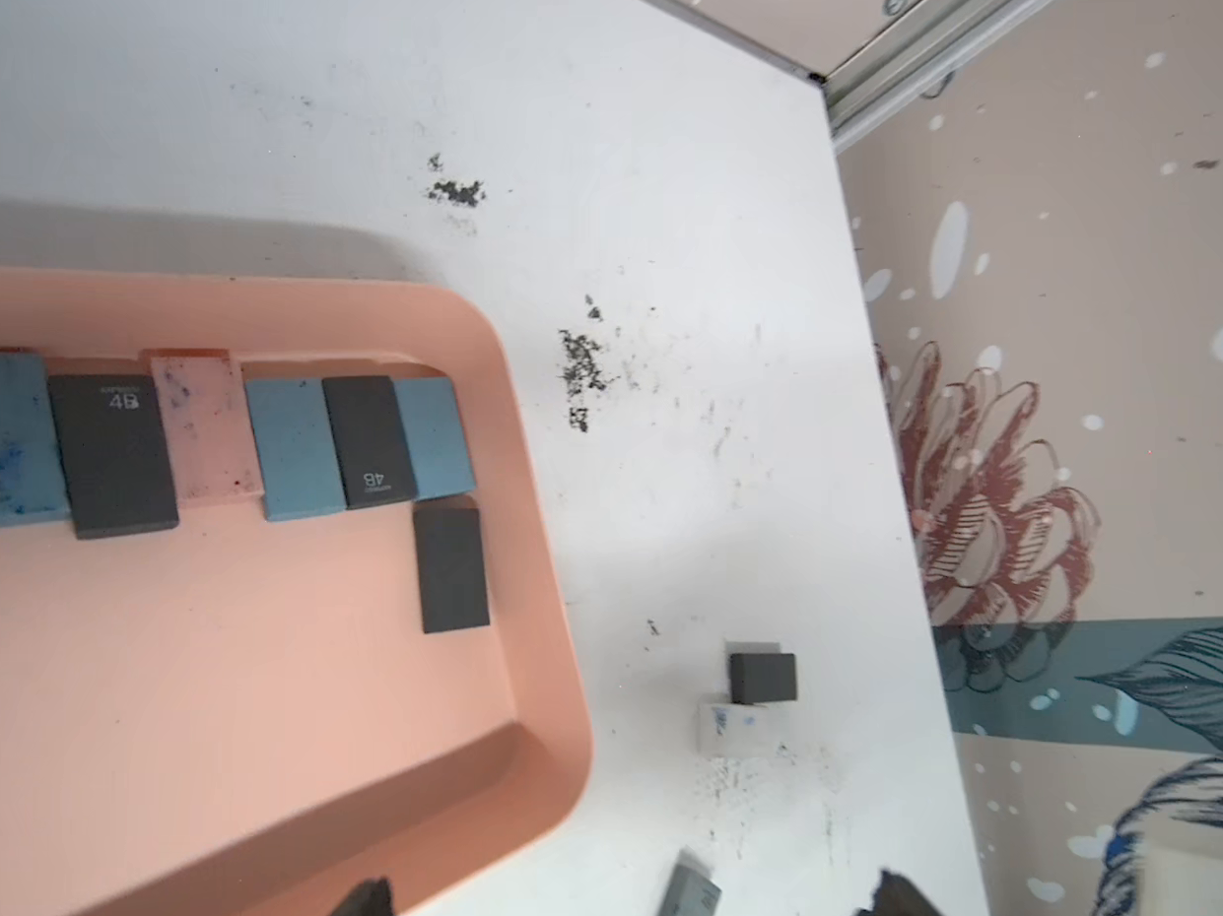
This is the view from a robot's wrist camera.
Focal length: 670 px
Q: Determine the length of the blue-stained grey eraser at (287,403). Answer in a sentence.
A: Judging from the image, the blue-stained grey eraser at (287,403) is about 0.045m long.
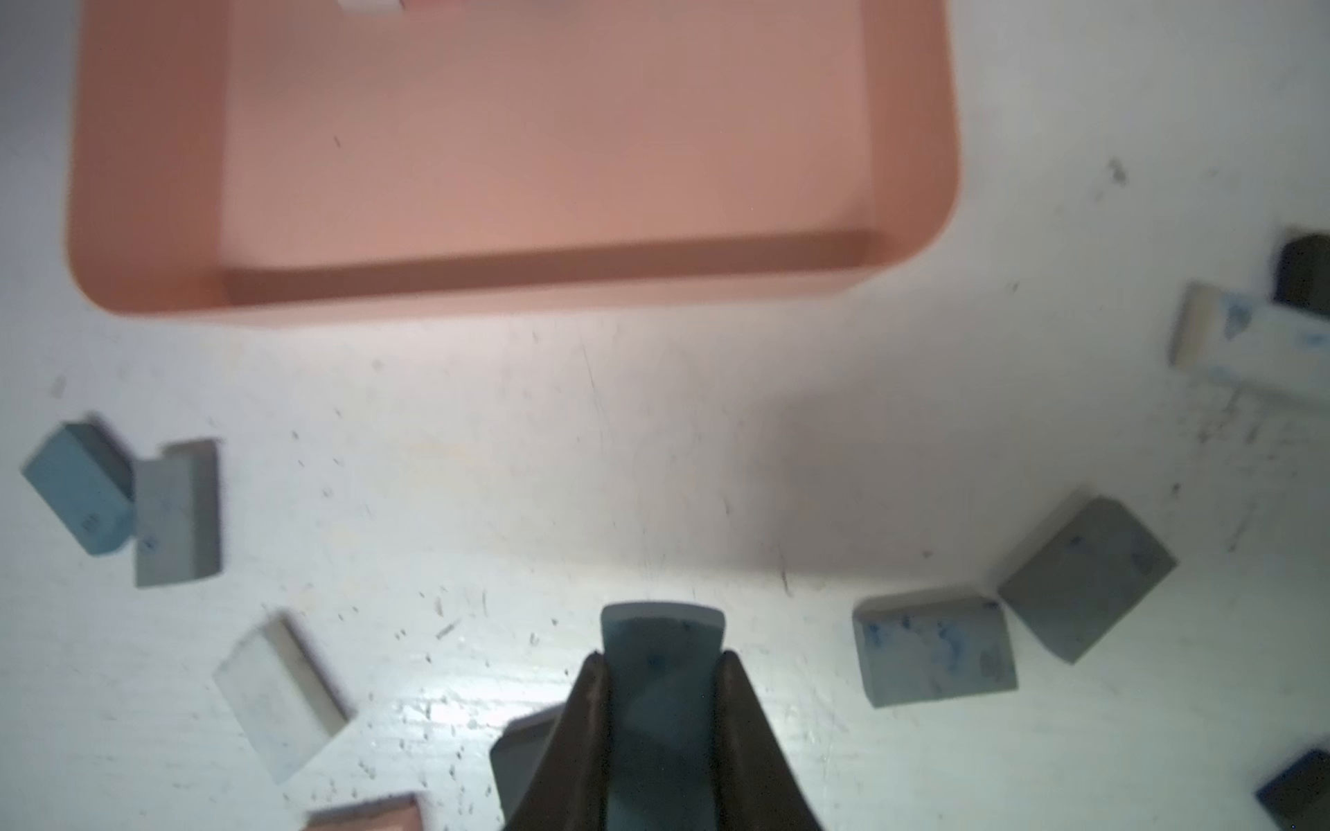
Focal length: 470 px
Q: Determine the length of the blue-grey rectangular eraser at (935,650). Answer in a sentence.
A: Judging from the image, the blue-grey rectangular eraser at (935,650) is about 0.046m long.
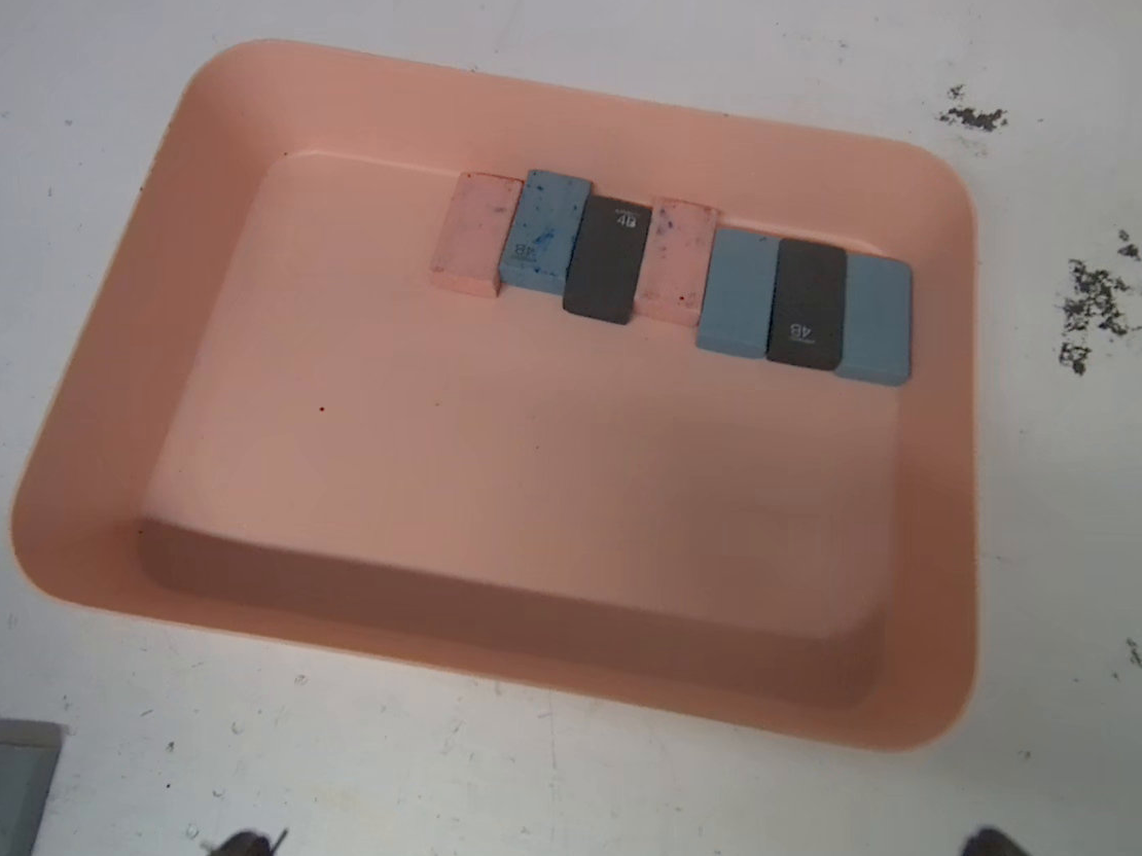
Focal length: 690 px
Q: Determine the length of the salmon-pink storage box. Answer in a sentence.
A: Judging from the image, the salmon-pink storage box is about 0.272m long.
